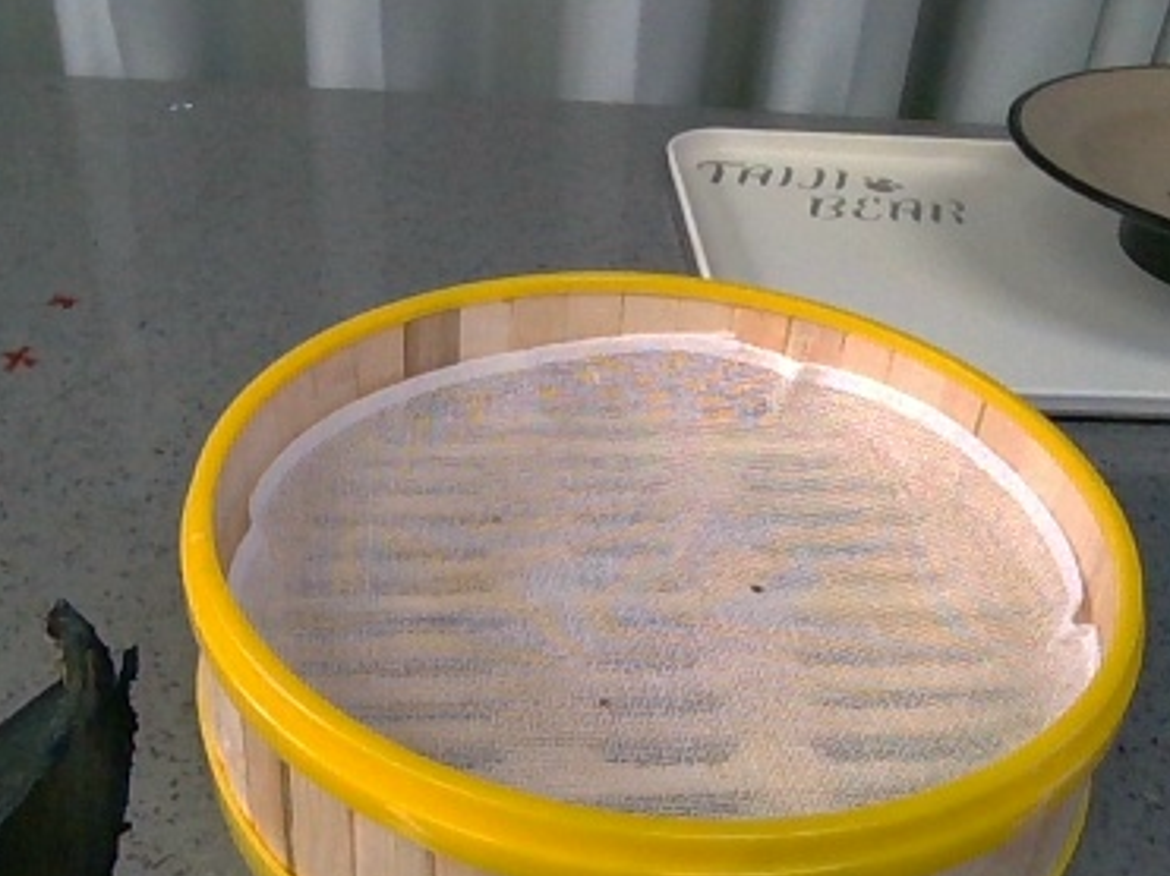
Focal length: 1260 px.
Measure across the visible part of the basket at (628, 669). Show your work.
Actual span ≈ 18.4 cm
Endpoints: (185, 559), (1085, 784)
Span in the image = √((1085 - 185)² + (784 - 559)²) = 928 px
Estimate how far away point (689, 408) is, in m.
0.389
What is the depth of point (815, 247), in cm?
58.4
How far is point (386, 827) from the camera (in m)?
0.221
